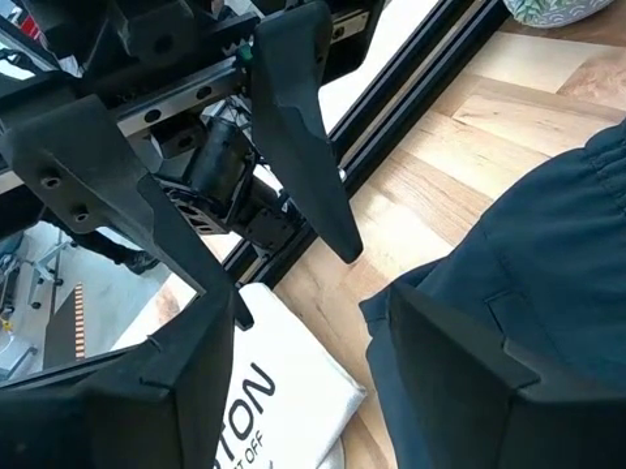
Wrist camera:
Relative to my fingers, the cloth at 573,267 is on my right.
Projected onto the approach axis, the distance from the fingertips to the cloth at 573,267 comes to 2.9 inches.
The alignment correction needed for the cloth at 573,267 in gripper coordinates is 4.6 inches right and 0.9 inches down.
